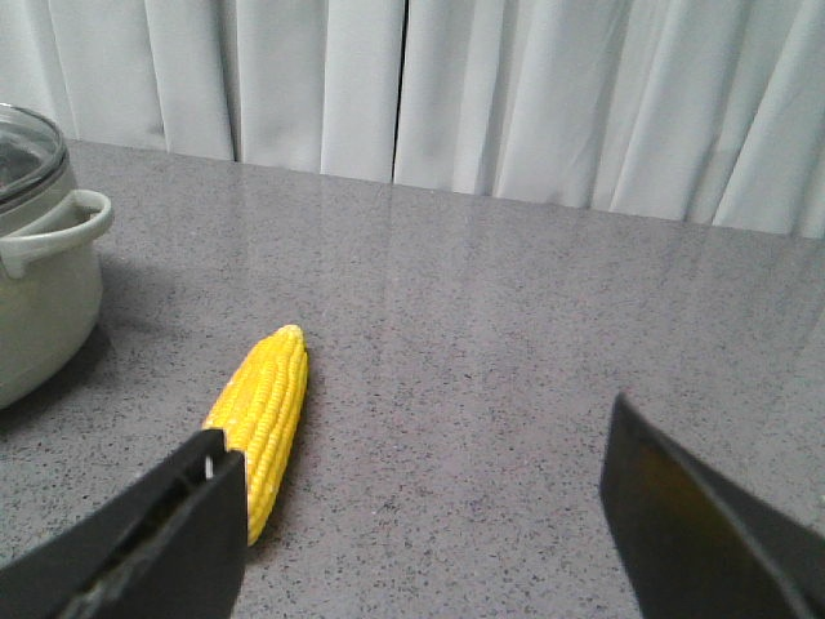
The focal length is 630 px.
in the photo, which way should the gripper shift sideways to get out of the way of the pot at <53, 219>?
Right

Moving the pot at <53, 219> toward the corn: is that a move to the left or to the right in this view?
Right

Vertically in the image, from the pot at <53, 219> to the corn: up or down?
Down

